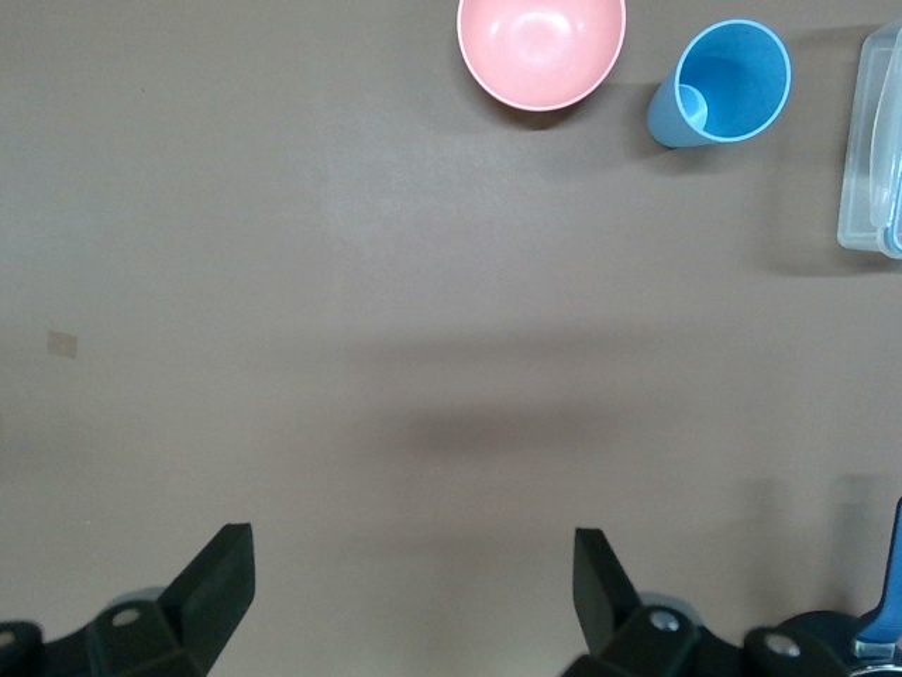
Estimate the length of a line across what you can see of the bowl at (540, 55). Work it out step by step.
Physical size ≈ 12.5 cm
Opposite edges: (462, 55), (618, 55)
Size in the image = 618 - 462 = 156 px
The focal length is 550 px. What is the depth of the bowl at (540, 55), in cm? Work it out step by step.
Depth = focal length · physical size / size in the image = 550 · 12.5 / 156 = 44.1 cm
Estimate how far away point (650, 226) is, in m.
0.512
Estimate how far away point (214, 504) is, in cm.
57.0
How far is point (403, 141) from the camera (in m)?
0.504
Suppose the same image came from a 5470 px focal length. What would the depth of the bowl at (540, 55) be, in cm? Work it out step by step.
Depth = focal length · physical size / size in the image = 5470 · 12.5 / 156 = 438.3 cm
